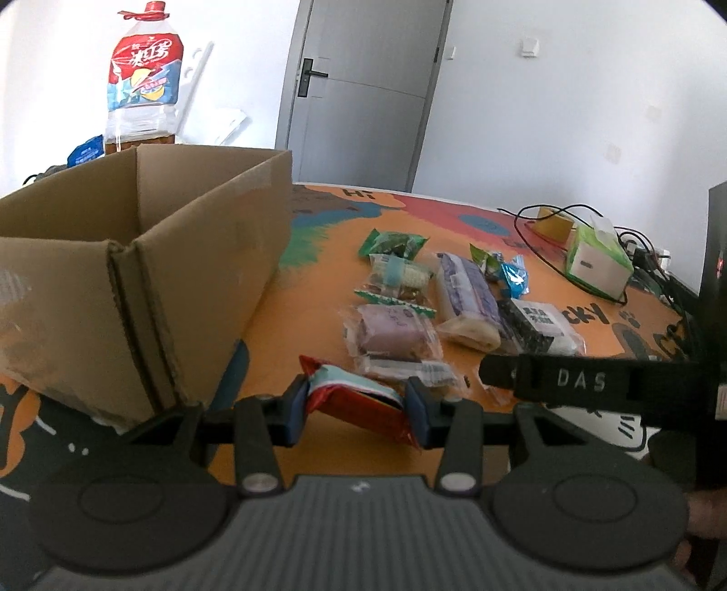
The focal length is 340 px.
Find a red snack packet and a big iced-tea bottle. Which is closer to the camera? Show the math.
Red snack packet: at (359, 401), depth ~ 13.0 cm
Big iced-tea bottle: at (145, 70), depth ~ 28.2 cm
Depths: 13.0 < 28.2
Closer: red snack packet
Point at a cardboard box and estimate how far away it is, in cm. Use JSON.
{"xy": [140, 259], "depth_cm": 7.5}
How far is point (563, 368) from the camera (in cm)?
11.2
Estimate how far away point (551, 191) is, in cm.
99.7
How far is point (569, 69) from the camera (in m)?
0.789
